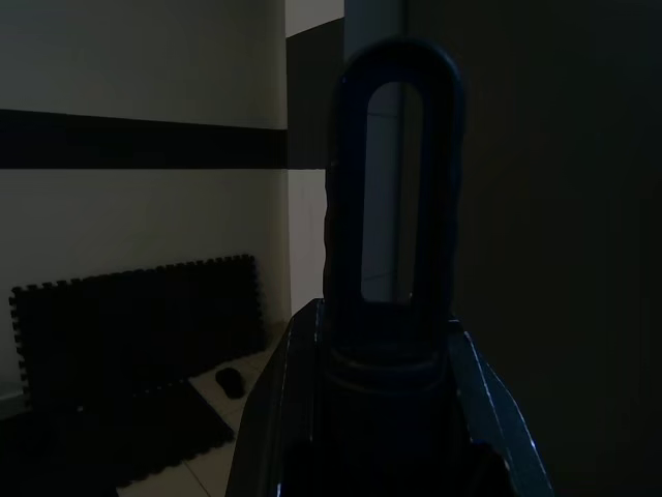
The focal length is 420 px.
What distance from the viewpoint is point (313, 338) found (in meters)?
0.08

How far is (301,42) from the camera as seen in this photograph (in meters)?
0.78

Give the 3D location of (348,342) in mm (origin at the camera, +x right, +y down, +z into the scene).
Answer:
(2, 17, 71)

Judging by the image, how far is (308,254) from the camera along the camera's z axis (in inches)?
32.29

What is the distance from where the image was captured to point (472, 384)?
0.07 metres

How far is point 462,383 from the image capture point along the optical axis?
72 millimetres

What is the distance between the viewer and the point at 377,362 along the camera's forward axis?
0.227ft

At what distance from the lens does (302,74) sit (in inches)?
30.81

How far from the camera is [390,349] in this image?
0.07 meters

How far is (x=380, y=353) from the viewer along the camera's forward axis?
7.0 centimetres

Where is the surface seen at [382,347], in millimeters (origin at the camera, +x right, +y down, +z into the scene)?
(8, 17, 71)
